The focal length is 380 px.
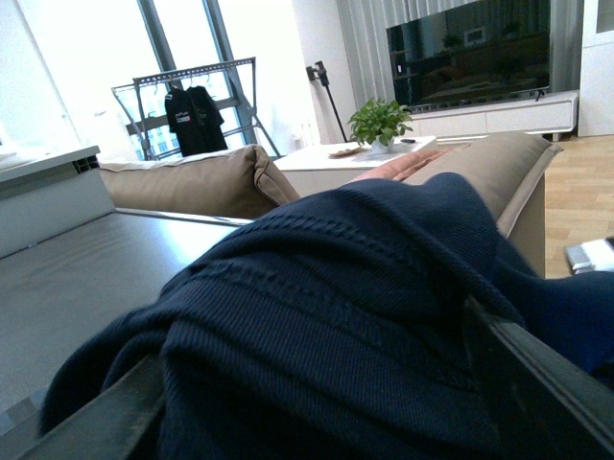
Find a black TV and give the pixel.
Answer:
(470,49)

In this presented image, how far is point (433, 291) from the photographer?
91mm

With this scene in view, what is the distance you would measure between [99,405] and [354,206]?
6.6 cm

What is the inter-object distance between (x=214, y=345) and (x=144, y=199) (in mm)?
878

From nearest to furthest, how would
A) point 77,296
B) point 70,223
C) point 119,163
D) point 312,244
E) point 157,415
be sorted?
point 157,415
point 312,244
point 77,296
point 70,223
point 119,163

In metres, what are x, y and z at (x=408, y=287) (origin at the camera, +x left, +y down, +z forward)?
(-0.024, 0.012, 0.089)

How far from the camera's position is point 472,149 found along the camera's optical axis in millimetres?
946

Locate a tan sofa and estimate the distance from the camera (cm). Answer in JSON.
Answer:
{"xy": [212, 183], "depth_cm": 77.3}

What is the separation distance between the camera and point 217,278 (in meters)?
0.078

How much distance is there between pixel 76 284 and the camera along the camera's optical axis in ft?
1.297

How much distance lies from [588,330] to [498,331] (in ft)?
0.151

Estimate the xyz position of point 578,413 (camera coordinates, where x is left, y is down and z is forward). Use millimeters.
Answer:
(-45, 30, 63)

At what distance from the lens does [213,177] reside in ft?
2.542

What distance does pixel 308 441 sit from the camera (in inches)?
2.86

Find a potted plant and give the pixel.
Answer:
(383, 121)

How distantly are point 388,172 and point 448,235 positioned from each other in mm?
1015

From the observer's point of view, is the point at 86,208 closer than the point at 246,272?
No

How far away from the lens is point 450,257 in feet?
0.294

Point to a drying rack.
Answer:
(197, 72)

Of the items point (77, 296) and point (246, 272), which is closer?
point (246, 272)

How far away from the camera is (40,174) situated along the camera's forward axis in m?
0.627
